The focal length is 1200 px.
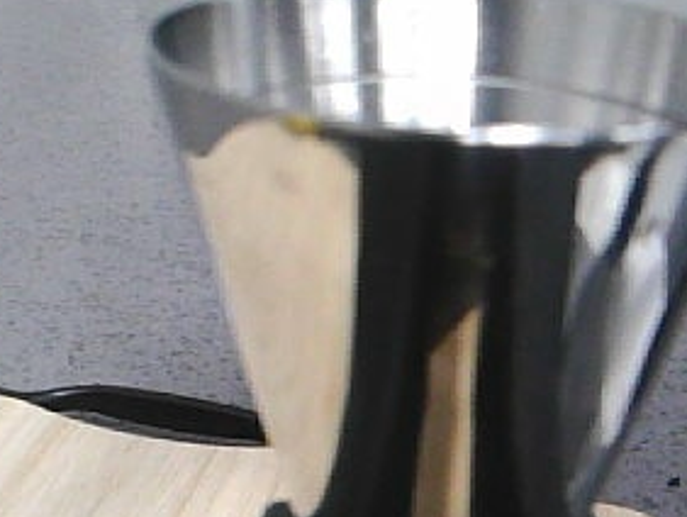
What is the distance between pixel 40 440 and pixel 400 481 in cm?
25.6

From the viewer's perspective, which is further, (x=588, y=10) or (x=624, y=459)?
(x=624, y=459)

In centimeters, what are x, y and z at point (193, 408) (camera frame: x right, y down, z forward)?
(-4.3, 4.4, 35.5)

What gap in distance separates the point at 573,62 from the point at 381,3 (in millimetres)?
18

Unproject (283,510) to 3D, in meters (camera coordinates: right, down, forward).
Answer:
(-0.005, 0.023, 0.110)

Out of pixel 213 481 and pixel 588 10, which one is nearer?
pixel 588 10

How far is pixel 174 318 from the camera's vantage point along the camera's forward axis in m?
0.421

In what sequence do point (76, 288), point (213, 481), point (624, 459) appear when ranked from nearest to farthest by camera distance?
point (213, 481) < point (624, 459) < point (76, 288)

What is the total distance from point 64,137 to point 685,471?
33.6cm

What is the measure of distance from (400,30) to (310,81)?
10mm

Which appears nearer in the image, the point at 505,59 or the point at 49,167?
the point at 505,59

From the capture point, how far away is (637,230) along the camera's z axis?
0.071m

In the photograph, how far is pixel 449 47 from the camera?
10.9 cm

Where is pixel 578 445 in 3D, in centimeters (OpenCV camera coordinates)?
(1.6, 1.3, 8.3)

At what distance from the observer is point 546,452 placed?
8.1 centimetres

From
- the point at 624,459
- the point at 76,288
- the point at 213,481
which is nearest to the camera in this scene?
the point at 213,481

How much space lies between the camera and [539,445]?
0.081 meters

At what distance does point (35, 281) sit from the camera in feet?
1.443

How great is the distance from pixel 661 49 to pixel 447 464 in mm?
43

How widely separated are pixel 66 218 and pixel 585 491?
16.68 inches

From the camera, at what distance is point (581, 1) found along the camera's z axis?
0.107m

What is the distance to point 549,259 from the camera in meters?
0.071

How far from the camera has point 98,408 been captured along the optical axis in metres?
0.361
